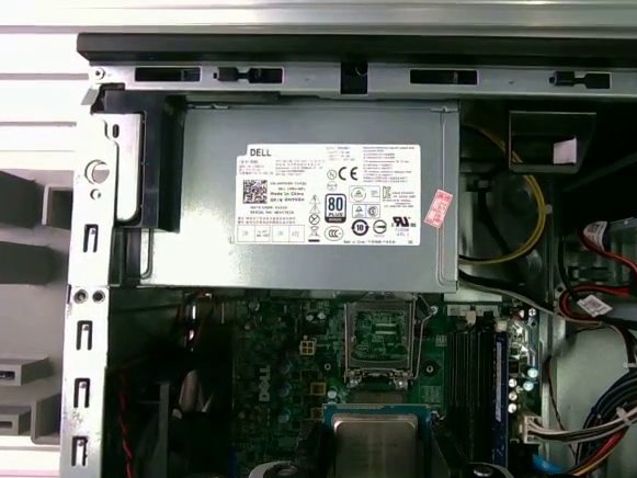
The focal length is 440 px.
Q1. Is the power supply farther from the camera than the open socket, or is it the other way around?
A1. The open socket.

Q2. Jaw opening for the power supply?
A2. 0.106 m.

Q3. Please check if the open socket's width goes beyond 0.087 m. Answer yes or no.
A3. No.

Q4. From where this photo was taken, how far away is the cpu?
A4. 0.149 m.

